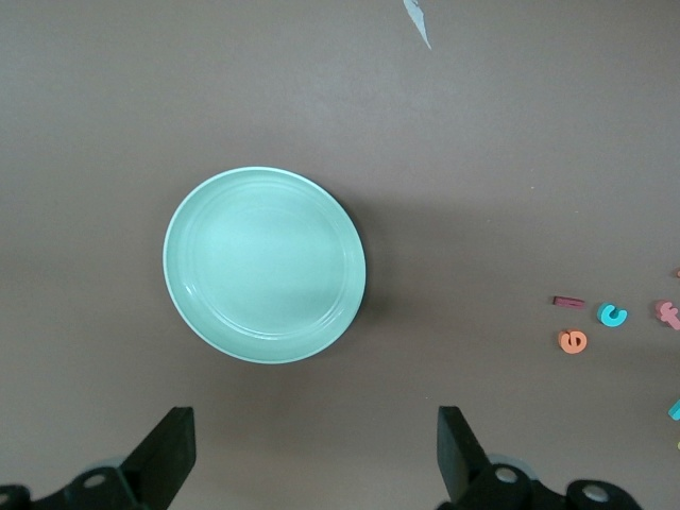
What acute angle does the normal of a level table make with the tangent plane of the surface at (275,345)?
51 deg
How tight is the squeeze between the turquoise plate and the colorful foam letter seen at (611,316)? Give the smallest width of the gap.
0.236 metres
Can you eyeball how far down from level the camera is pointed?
76 deg
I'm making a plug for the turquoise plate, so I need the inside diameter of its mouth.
0.186 metres
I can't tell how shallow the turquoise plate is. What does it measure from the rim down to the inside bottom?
0.020 metres
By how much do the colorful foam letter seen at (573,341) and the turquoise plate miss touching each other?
0.205 metres
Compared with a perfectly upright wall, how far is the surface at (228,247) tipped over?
88 deg
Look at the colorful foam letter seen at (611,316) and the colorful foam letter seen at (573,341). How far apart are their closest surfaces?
0.022 metres
